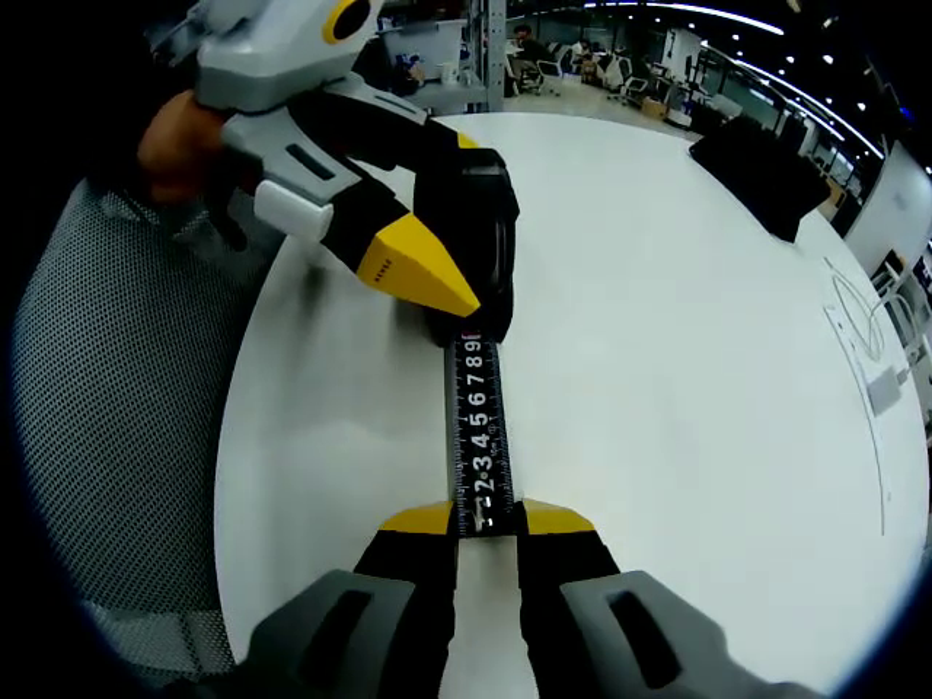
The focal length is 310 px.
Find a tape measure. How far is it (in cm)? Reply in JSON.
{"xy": [484, 491], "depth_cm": 11.4}
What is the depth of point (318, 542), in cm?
11.3
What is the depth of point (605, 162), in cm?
28.9
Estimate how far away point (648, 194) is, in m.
0.252
